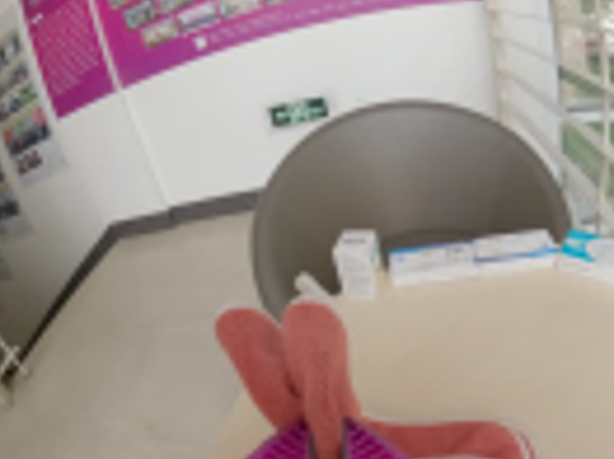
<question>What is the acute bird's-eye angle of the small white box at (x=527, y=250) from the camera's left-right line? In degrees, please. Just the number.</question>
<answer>8</answer>
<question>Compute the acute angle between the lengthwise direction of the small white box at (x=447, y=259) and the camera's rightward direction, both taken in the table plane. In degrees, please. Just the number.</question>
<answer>10</answer>
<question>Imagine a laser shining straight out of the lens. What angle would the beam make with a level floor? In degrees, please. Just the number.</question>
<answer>28</answer>
